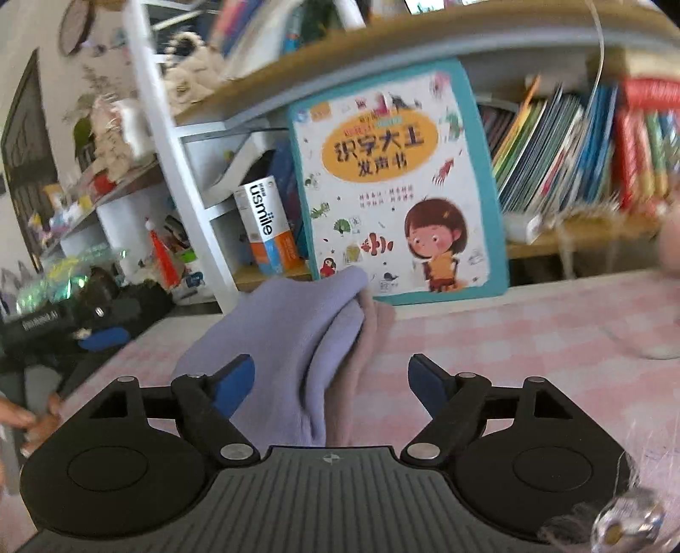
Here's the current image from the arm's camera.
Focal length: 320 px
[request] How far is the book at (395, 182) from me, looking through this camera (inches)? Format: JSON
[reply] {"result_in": 13.8}
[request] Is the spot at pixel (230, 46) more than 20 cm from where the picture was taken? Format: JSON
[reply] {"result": true}
